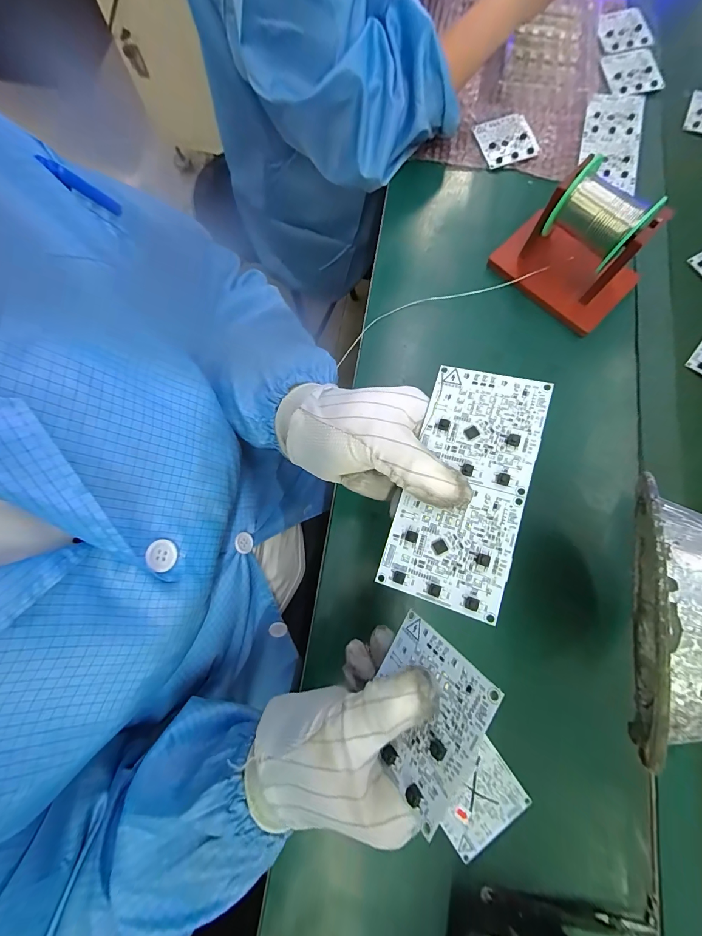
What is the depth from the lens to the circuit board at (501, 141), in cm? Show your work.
Edge pixels: (479, 151), (533, 133)
Real size across the view ~ 7.2 cm
Size in the image = sqrt((533 - 479)**2 + (151 - 133)**2) = 57 px
Focal length ~ 350 px
Depth = focal length * real size / size in the image = 350 * 7.2 / 57 = 44.2 cm
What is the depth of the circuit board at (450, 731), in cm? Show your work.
Edge pixels: (410, 611), (428, 841)
Real size across the view ~ 11.9 cm
Size in the image = sqrt((428 - 410)**2 + (841 - 611)**2) = 231 px
Depth = focal length * real size / size in the image = 350 * 11.9 / 231 = 18.0 cm
